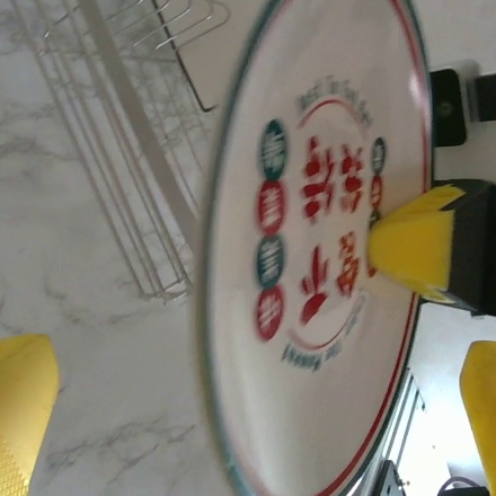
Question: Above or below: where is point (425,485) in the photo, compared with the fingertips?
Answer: Point (425,485) appears below the fingertips in the photo.

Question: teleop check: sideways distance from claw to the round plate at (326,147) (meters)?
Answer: For the round plate at (326,147): 0.021 meters to the right.

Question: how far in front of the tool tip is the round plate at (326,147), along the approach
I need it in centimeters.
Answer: 7.0 centimeters forward.

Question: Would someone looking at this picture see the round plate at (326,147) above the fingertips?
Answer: Yes.

